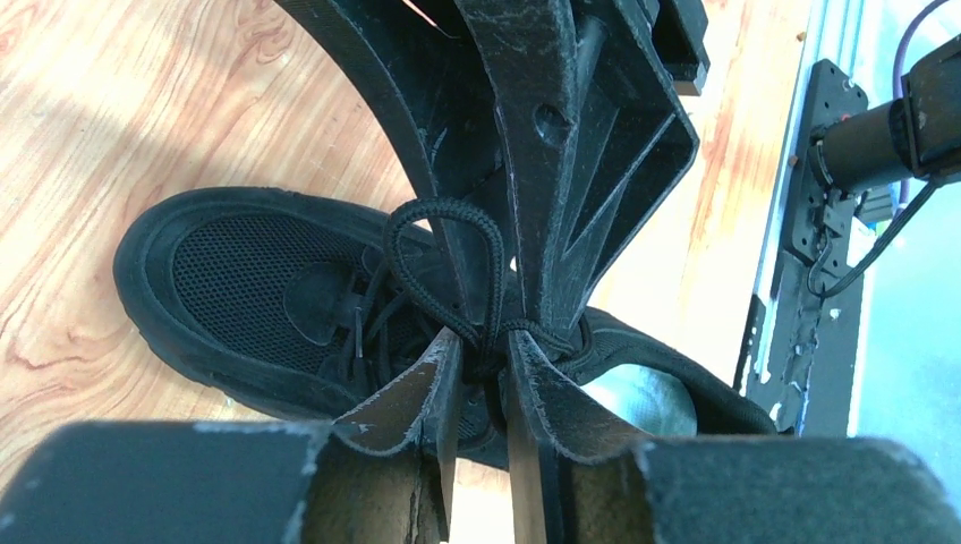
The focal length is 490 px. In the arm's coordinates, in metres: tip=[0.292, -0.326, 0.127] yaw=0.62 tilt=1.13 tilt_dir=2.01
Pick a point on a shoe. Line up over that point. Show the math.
Shoe: pixel (252, 266)
Spot straight below the gripper: (484, 334)
Gap right in the image ≈ -0.070 m
Gap up in the image ≈ 0.023 m
Image right, in the arm's axes = (cos(yaw), sin(yaw)) = (cos(0.62), sin(0.62)) = (0.814, 0.581)
Image up, in the arm's axes = (-sin(yaw), cos(yaw)) = (-0.581, 0.814)
Move = gap right × image right + gap up × image up = -0.070 × (0.814, 0.581) + 0.023 × (-0.581, 0.814) = (-0.070, -0.022) m
Target = tip + move = (0.292, -0.326) + (-0.070, -0.022) = (0.222, -0.348) m
Distance to move = √((-0.070)² + (-0.022)²) = 0.073 m
Lined up to begin with (within 0.02 m)? 0.073 ≥ 0.02, so no
